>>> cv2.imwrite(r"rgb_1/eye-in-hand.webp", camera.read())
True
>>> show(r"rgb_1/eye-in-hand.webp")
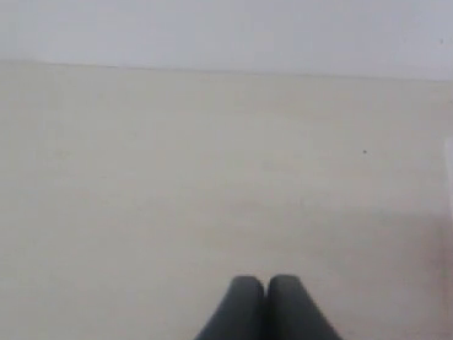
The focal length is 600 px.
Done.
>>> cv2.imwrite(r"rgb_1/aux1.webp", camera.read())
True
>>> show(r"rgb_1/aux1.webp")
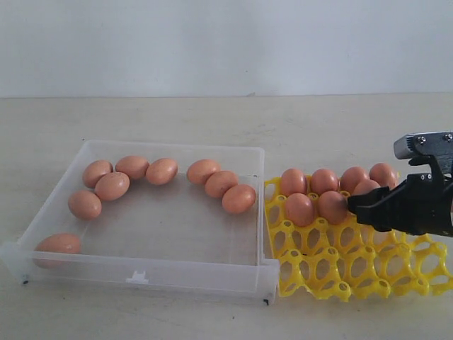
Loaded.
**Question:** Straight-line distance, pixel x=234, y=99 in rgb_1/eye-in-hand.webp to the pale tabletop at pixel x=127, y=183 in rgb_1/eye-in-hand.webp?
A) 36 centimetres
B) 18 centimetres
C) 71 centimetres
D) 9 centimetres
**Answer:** B

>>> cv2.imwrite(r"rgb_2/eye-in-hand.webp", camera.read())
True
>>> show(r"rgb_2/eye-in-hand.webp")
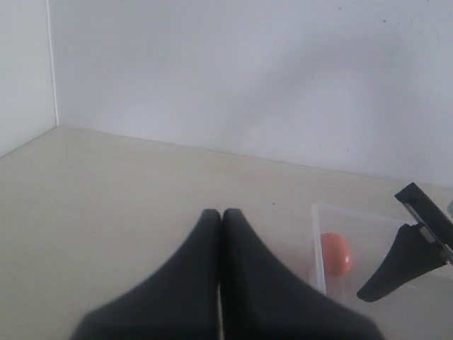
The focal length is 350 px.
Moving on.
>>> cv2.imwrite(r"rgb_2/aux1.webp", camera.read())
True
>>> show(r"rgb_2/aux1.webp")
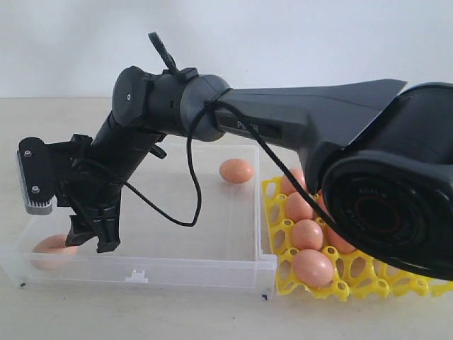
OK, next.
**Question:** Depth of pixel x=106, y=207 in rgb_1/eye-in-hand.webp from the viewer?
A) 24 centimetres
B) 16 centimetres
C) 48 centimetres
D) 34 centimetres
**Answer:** C

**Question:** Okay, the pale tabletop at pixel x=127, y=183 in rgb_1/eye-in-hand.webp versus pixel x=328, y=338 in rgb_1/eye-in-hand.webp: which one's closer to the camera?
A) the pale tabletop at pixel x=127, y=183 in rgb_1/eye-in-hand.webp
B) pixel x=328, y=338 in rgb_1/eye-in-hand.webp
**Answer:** B

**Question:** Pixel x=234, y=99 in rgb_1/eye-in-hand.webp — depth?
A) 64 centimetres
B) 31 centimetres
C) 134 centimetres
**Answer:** A

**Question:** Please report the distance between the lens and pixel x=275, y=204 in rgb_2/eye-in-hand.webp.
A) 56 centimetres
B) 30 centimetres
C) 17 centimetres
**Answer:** A

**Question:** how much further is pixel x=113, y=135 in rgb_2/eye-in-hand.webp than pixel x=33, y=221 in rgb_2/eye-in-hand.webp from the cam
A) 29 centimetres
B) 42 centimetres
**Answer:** A

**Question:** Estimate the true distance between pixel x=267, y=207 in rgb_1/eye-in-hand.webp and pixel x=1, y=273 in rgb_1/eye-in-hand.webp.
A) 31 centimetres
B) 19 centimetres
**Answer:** B

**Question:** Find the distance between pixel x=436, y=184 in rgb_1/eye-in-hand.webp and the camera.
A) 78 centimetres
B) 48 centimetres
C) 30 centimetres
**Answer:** B

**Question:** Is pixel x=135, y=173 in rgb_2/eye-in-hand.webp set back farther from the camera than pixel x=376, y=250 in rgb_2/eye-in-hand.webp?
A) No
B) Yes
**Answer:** B

